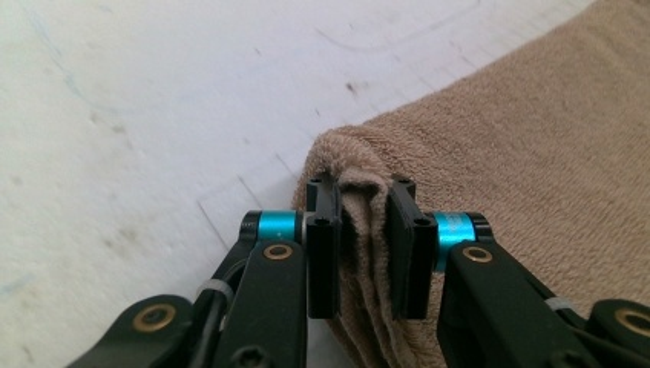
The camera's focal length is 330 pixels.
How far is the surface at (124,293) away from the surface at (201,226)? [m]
roughly 0.033 m
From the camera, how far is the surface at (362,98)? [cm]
Its depth is about 17.7 cm.
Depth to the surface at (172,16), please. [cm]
Around 20.0 cm.
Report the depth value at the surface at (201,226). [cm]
Around 12.7 cm.
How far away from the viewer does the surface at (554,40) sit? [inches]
Estimated at 8.5 in.
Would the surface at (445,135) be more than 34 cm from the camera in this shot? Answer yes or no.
No.
